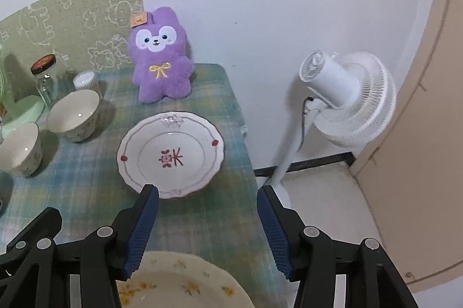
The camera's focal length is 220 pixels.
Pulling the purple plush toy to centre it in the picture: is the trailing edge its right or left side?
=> Left.
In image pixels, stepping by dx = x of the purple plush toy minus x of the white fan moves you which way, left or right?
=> Left.
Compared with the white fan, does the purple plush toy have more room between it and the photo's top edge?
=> No.
